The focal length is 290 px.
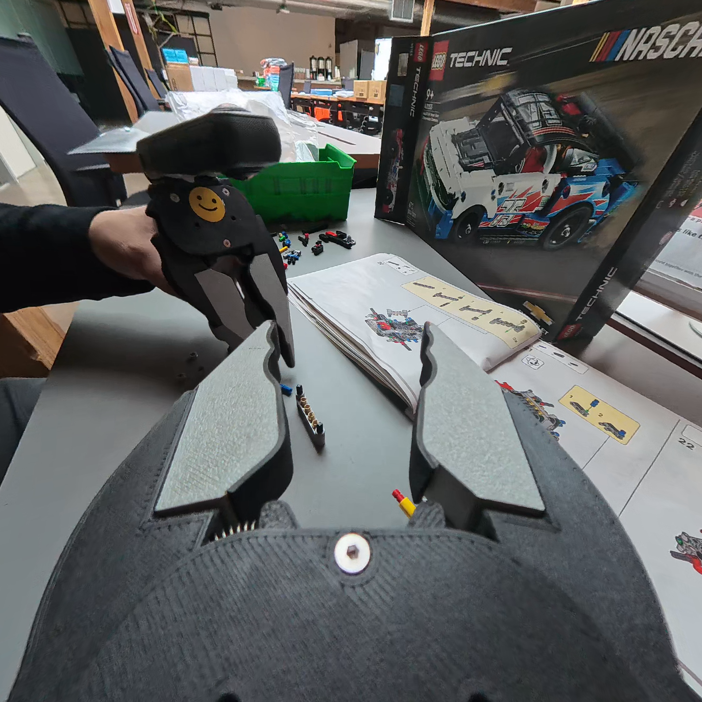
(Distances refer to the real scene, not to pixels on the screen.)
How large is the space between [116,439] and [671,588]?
14.28 inches

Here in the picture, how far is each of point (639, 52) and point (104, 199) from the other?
1430mm

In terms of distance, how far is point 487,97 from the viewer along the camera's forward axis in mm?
351

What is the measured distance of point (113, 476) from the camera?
2.60 inches

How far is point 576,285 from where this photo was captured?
0.938 ft

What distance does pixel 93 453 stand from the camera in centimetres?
21.0

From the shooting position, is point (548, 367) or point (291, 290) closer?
point (548, 367)

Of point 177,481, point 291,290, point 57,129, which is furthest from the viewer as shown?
point 57,129

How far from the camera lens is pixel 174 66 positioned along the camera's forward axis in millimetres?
4086

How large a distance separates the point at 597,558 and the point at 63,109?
6.085ft

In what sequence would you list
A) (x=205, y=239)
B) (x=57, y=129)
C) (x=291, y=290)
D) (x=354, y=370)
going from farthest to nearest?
(x=57, y=129)
(x=291, y=290)
(x=354, y=370)
(x=205, y=239)

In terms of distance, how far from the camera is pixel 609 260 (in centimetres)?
25.8

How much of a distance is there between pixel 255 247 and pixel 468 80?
0.363 meters

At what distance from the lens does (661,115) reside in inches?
8.24

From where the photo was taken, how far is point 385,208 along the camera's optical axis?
1.939 feet

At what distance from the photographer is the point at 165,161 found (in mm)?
186

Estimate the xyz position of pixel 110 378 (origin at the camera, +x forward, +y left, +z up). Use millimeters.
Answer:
(262, 214, -25)

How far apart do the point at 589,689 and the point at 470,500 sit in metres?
0.028

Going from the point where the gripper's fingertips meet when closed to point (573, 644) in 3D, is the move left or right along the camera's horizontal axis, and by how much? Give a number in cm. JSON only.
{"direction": "right", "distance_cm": 3.1}

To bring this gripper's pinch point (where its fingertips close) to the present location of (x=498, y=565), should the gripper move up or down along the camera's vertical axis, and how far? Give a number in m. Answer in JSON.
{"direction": "down", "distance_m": 0.049}

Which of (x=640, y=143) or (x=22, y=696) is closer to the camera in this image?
(x=22, y=696)

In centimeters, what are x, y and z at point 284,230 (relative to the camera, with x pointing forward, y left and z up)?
(54.1, 12.2, 22.1)

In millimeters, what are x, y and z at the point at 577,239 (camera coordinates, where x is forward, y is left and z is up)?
(279, -215, 106)

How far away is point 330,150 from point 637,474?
741mm

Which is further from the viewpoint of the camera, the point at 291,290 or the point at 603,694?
the point at 291,290

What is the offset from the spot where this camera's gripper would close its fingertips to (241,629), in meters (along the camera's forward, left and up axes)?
(-0.111, 0.015, -0.053)

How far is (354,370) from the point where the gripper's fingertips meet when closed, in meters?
0.135
